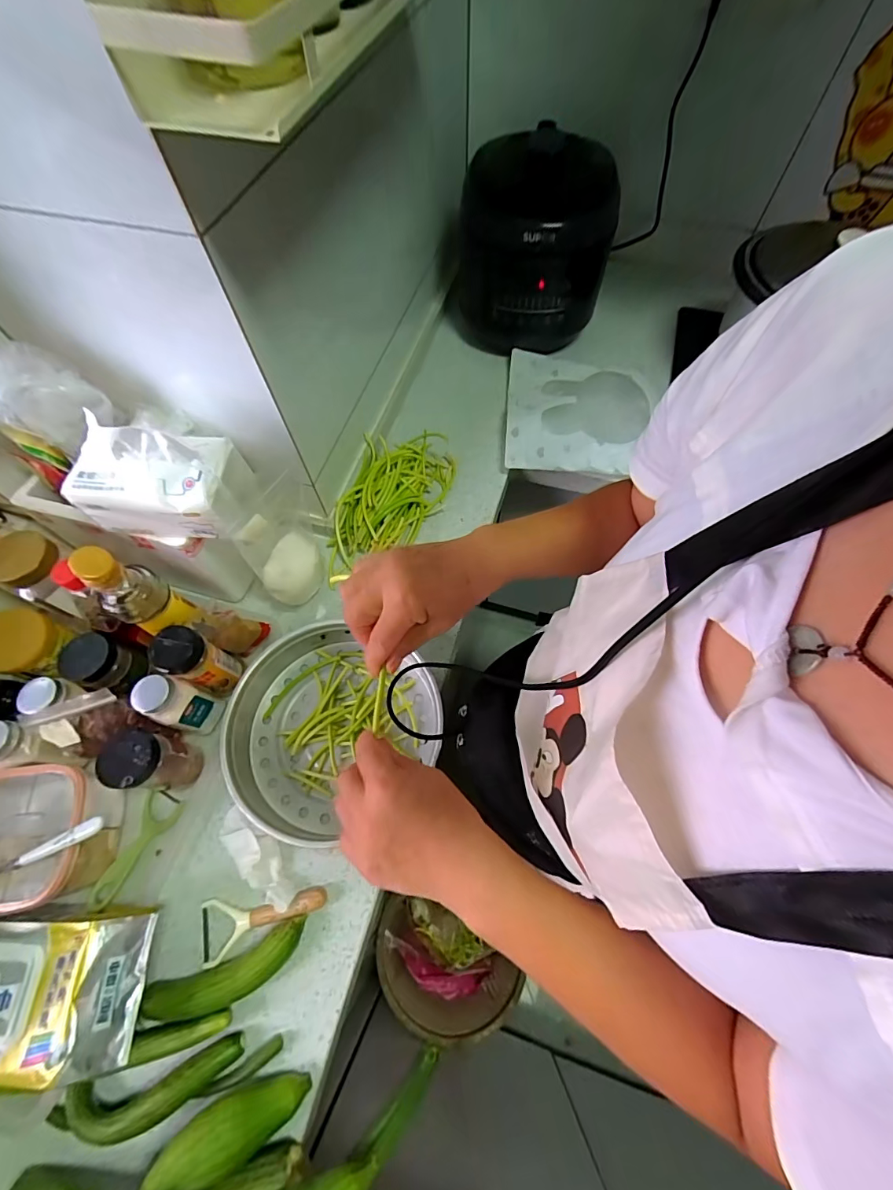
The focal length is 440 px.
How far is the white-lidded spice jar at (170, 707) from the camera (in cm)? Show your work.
Endpoints: (131, 688), (220, 718)
True size: about 11.4 cm
Size in the image = sqrt((220 - 131)^2 + (718 - 688)^2) = 94 px
Distance = focal length * true size / size in the image = 440 * 11.4 / 94 = 53.4 cm
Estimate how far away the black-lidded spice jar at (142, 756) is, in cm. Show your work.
Endpoints: (94, 760), (203, 758)
True size: about 12.6 cm
Size in the image = sqrt((203 - 94)^2 + (760 - 758)^2) = 109 px
Distance = focal length * true size / size in the image = 440 * 12.6 / 109 = 50.9 cm
